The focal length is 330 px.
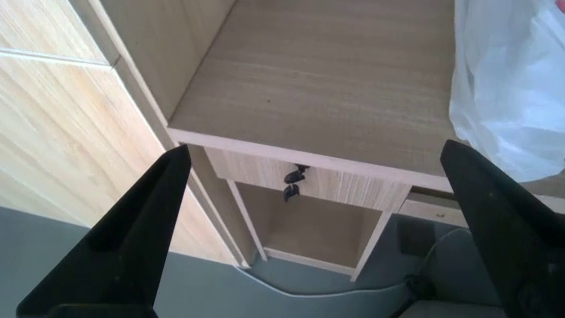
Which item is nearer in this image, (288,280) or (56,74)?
(56,74)

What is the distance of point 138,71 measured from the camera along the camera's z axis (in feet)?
1.149

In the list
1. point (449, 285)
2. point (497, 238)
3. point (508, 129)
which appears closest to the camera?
point (497, 238)

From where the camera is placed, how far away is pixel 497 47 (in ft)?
1.040

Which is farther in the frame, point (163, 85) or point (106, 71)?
point (163, 85)

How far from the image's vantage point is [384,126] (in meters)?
0.406

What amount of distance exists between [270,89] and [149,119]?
162mm

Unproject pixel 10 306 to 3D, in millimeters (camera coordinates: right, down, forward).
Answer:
(-906, 491, 1062)

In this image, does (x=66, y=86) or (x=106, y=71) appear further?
(x=66, y=86)

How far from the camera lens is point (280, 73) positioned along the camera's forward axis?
1.528ft

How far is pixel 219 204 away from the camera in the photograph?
658 mm

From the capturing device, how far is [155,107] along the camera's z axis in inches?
15.69

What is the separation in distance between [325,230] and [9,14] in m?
0.835

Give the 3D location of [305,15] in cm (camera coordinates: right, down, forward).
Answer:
(3.8, -23.5, 53.7)

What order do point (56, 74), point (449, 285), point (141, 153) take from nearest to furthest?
1. point (56, 74)
2. point (141, 153)
3. point (449, 285)

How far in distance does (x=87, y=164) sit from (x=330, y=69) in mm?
431

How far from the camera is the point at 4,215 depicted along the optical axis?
49.28 inches

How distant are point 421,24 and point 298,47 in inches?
7.85

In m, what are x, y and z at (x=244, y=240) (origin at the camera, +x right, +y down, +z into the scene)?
(-0.104, 0.225, 0.890)

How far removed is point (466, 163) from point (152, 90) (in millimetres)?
355

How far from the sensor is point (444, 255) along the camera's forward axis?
1.004 meters

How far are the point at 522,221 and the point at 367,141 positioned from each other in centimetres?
31.5

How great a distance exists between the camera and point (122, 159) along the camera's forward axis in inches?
19.67
